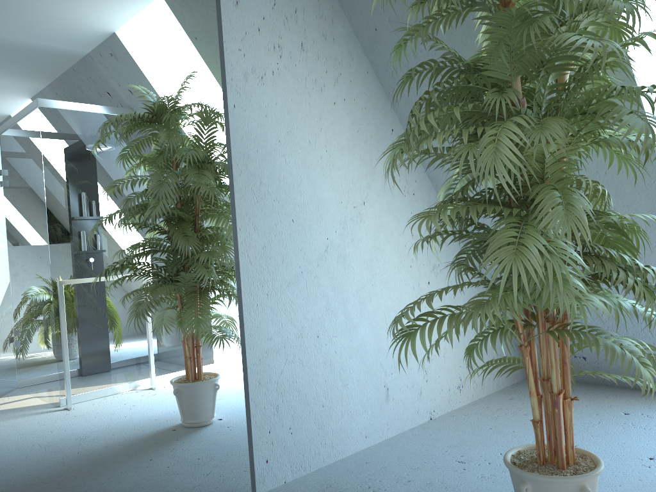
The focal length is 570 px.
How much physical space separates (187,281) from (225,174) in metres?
0.45

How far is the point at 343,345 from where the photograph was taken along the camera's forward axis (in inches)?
102

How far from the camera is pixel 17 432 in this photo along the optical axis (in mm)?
1684

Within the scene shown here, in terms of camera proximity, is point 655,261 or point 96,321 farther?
point 655,261

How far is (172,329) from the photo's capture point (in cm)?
204

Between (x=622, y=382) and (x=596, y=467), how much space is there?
1.90 metres

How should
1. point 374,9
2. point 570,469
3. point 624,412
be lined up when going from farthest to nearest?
point 624,412 > point 374,9 > point 570,469

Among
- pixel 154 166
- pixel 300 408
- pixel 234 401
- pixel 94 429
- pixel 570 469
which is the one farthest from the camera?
pixel 300 408

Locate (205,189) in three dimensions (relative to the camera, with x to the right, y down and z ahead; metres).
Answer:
(-0.47, -0.21, 2.17)

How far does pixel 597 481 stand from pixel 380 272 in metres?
1.38

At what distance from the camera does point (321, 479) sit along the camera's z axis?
2.34 meters

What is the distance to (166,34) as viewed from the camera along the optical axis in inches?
82.2

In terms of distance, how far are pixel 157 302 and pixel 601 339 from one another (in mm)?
1423

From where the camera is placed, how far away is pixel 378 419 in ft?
8.98

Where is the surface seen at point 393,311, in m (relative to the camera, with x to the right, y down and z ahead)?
(0.33, 0.33, 2.85)

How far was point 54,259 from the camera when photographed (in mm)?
1780

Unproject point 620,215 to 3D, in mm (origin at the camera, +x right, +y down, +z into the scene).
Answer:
(854, -89, 1659)

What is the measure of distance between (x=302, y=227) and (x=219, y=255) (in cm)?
43

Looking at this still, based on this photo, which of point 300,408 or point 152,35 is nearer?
point 152,35

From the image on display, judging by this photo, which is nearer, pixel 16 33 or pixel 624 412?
pixel 16 33

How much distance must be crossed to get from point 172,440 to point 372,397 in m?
1.04

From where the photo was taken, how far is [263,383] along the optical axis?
7.49 feet

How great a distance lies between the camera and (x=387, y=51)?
2.72 meters
